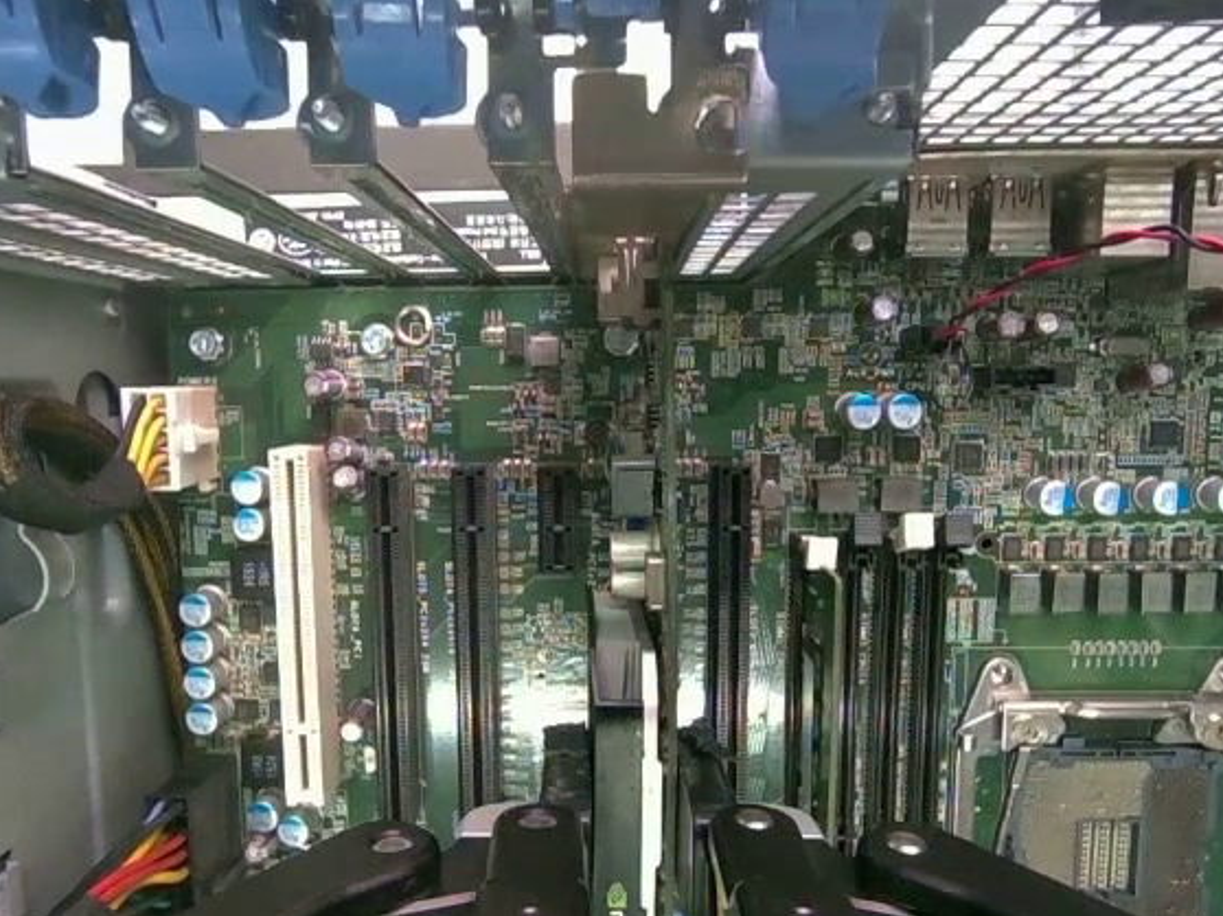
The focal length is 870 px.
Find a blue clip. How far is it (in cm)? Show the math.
Location: (406, 36)
Opposite edges: (337, 38), (455, 29)
Apparent span = √((455 − 337)² + (38 − 29)²) = 118 px
Real span ≈ 1.1 cm
Distance from the camera = focal length × real span / apparent span = 870 × 1.1 / 118 = 8.1 cm
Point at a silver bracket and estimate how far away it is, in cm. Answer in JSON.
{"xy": [636, 154], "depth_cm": 9.7}
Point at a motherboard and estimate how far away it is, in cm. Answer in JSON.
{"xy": [485, 384], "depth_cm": 20.7}
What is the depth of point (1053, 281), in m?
0.200
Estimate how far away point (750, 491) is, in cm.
20.5
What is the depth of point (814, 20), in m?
0.082
